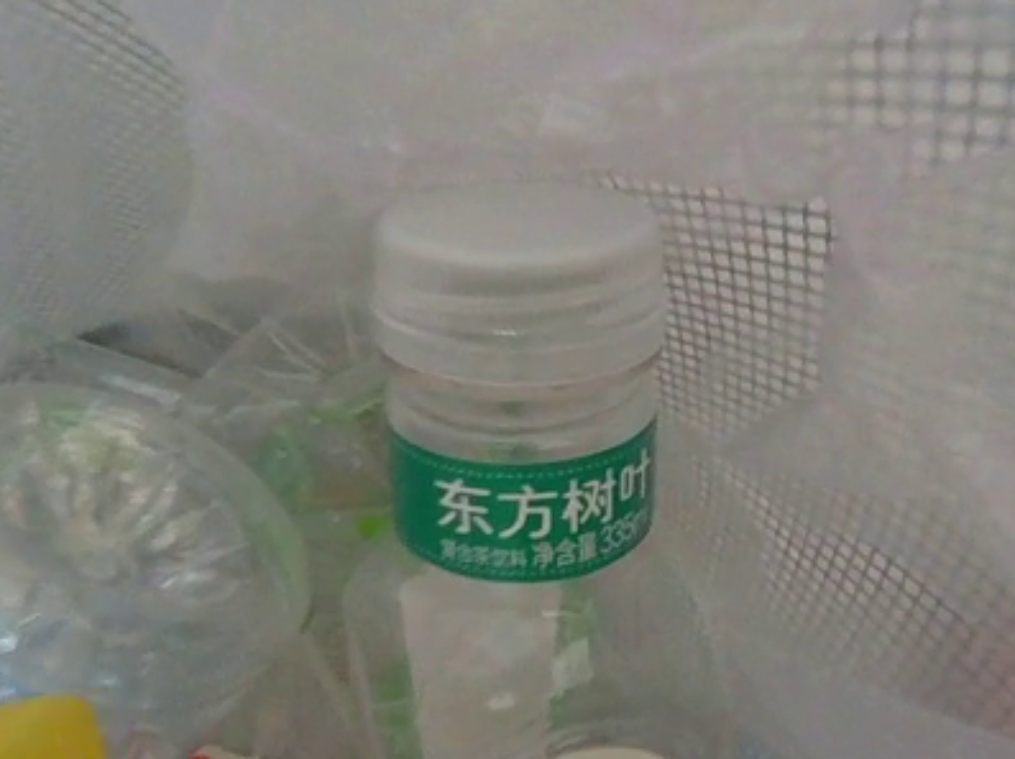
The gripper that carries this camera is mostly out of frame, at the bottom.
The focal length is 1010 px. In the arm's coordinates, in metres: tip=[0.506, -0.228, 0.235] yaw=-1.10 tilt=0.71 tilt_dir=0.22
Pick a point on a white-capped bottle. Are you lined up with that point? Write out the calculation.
White-capped bottle: pixel (530, 645)
Spot straight below the gripper: (495, 700)
Gap right in the picture ≈ 0.005 m
Gap up in the picture ≈ 0.008 m
Picture right, in the arm's axes = (cos(yaw), sin(yaw)) = (cos(-1.10), sin(-1.10)) = (0.454, -0.891)
Picture up, in the arm's axes = (-sin(yaw), cos(yaw)) = (0.891, 0.454)
Move = gap right · picture right + gap up · picture up = 0.005 · (0.454, -0.891) + 0.008 · (0.891, 0.454) = (0.009, -0.001) m
Goal = tip + move = (0.506, -0.228) + (0.009, -0.001) = (0.515, -0.229) m
Length of the move = √(0.009² + (-0.001)²) = 0.009 m
Lined up (within 0.02 m)? 0.009 < 0.02, so yes
